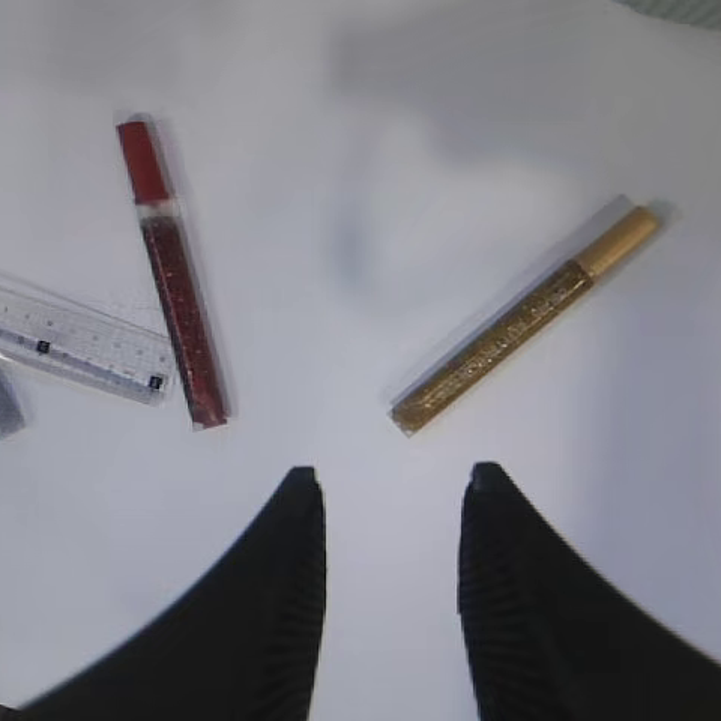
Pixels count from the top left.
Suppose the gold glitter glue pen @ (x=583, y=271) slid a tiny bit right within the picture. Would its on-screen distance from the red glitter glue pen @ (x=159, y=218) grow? Yes.
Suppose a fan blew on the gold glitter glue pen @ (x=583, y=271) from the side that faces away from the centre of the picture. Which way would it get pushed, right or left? Left.
